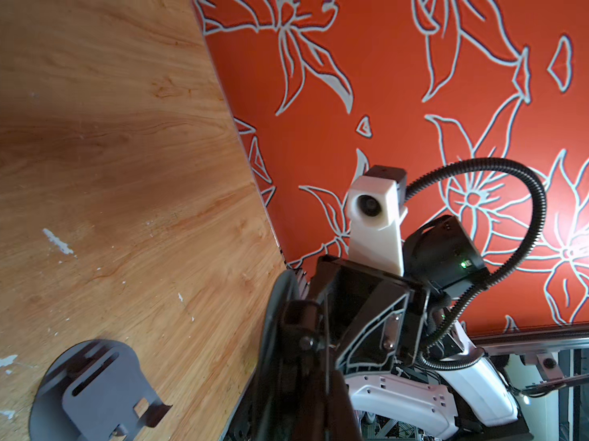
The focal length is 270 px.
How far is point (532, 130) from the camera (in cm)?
52.6
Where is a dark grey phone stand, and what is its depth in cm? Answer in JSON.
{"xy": [93, 387], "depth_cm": 22.4}
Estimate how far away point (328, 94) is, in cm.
58.3
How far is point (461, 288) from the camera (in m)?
0.284
